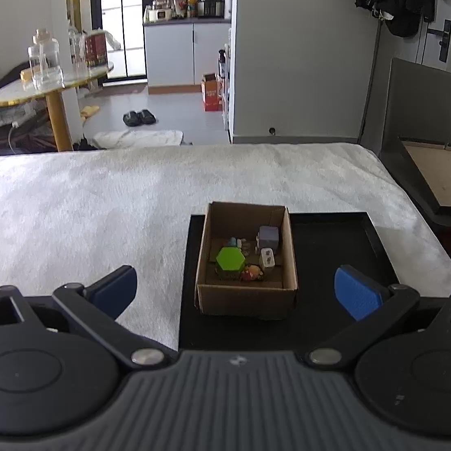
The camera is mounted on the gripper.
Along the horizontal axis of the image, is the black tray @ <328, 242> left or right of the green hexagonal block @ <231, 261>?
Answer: right
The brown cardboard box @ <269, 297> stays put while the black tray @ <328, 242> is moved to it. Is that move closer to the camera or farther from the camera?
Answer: closer
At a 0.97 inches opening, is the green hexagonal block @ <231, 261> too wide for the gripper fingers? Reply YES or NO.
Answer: YES
